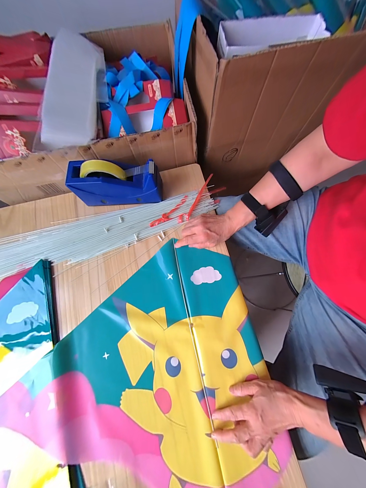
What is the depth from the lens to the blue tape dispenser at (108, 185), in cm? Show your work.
Opposite edges: (65, 183), (162, 183)
Physical span across the line of sight ≈ 23.3 cm
Span in pixels = 162 − 65 = 97 px
Focal length ≈ 170 px
Distance from the camera = focal length × physical span ÷ span in pixels = 170 × 23.3 ÷ 97 = 40.8 cm
